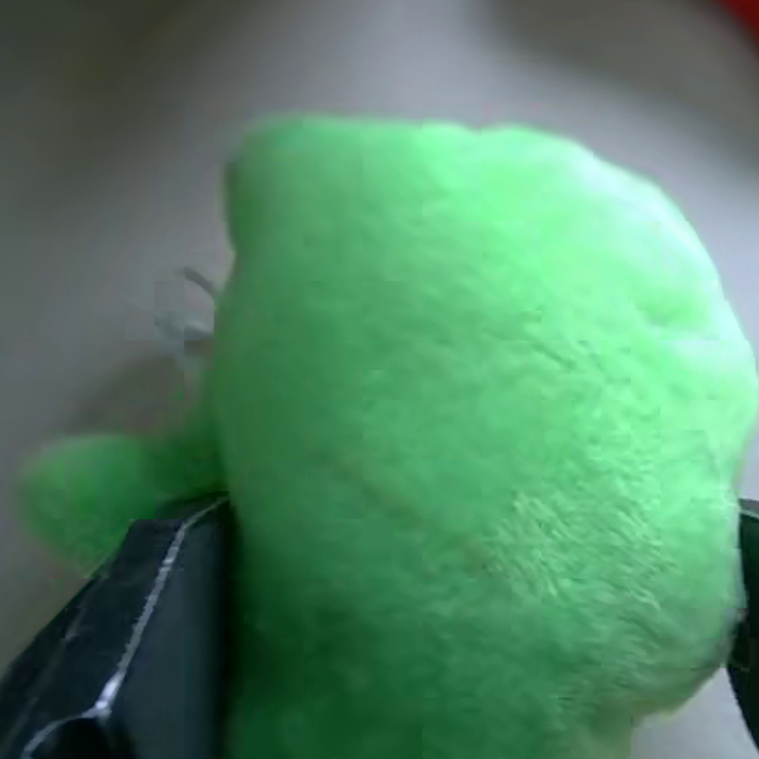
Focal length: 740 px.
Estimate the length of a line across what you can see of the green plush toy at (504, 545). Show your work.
Actual size: about 6.7 cm
Endpoints: (214, 353), (705, 679)
Size in pixels = sqrt((705 - 214)^2 + (679 - 353)^2) = 589 px
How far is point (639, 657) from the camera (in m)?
0.07
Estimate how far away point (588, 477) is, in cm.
7.6
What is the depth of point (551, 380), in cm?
7.7
